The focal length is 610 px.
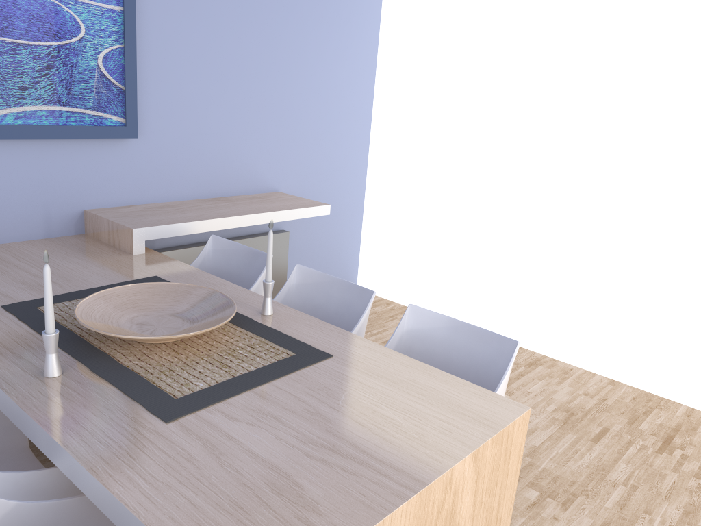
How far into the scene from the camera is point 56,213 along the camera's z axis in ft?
9.53

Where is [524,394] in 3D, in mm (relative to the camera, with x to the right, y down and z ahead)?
(953, 717, 3321)

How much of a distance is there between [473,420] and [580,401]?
1969mm

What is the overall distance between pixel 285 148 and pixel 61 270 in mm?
1804

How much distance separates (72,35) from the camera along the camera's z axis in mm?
2701

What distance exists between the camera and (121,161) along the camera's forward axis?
10.1 ft

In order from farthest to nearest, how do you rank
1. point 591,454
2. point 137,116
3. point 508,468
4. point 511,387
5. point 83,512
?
point 511,387 > point 137,116 > point 591,454 > point 508,468 > point 83,512

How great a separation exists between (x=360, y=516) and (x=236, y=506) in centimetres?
24

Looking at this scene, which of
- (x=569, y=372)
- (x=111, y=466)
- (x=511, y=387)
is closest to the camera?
(x=111, y=466)

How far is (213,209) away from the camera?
3.27 meters

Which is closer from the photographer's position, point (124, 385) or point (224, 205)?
point (124, 385)

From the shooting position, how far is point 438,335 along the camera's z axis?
2175 millimetres

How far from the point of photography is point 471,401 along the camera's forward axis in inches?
66.4

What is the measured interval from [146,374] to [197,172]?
6.48 ft

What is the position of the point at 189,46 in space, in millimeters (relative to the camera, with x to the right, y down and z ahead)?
(-855, -1145, 3218)

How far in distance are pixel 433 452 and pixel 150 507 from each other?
636mm

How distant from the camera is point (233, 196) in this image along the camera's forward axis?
12.0 feet

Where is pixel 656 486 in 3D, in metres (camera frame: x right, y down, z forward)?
(1.31, 0.96, 2.60)

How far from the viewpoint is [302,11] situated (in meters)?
3.74

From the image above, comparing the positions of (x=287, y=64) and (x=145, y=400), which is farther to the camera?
(x=287, y=64)

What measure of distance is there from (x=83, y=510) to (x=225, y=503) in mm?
406

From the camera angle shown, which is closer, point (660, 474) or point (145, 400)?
point (145, 400)

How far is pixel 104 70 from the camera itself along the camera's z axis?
2843mm
